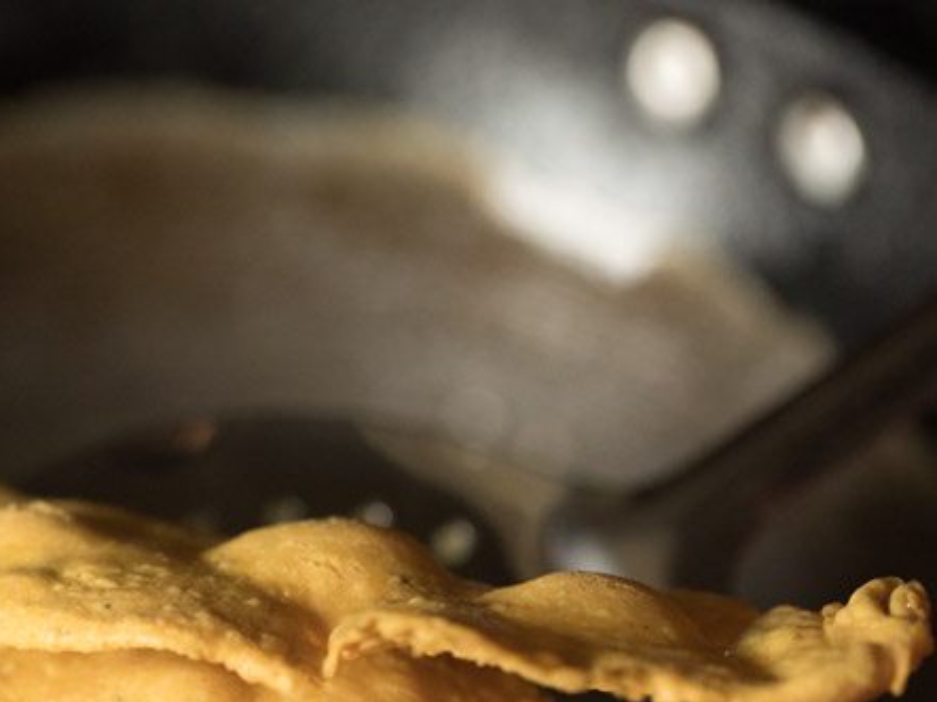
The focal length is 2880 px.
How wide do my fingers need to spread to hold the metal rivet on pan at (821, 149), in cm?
about 1.7 centimeters
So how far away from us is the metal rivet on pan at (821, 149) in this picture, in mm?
about 418 millimeters
